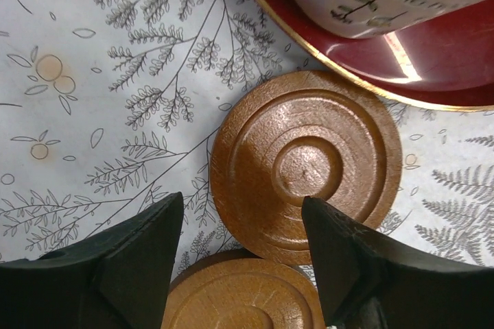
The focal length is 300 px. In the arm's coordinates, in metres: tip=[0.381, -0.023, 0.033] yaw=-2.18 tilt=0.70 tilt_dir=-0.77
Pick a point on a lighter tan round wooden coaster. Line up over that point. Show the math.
Lighter tan round wooden coaster: at (244, 298)
Going straight down, the gripper lands at: (241, 198)
Gap right in the picture ≈ 0.002 m
Gap up in the picture ≈ -0.064 m
Picture right, in the arm's axes = (cos(yaw), sin(yaw)) = (cos(-2.18), sin(-2.18)) = (-0.572, -0.820)
Picture up, in the arm's axes = (-sin(yaw), cos(yaw)) = (0.820, -0.572)
Move = gap right * picture right + gap up * picture up = 0.002 * (-0.572, -0.820) + (-0.064) * (0.820, -0.572) = (-0.054, 0.035) m
New position = tip + move = (0.381, -0.023) + (-0.054, 0.035) = (0.327, 0.012) m
Distance to move = sqrt((-0.054)^2 + 0.035^2) = 0.064 m
Lined up before the move (within 0.02 m)? 0.064 >= 0.02, so no
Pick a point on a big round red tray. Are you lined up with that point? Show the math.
Big round red tray: at (478, 76)
Going straight down, the gripper lands at: (241, 198)
Gap right in the picture ≈ 0.138 m
Gap up in the picture ≈ 0.067 m
Picture right, in the arm's axes = (cos(yaw), sin(yaw)) = (cos(-2.18), sin(-2.18)) = (-0.572, -0.820)
Picture up, in the arm's axes = (-sin(yaw), cos(yaw)) = (0.820, -0.572)
Move = gap right * picture right + gap up * picture up = 0.138 * (-0.572, -0.820) + 0.067 * (0.820, -0.572) = (-0.024, -0.151) m
New position = tip + move = (0.381, -0.023) + (-0.024, -0.151) = (0.357, -0.174) m
Distance to move = sqrt((-0.024)^2 + (-0.151)^2) = 0.153 m
Lined up (within 0.02 m)? 0.153 >= 0.02, so no
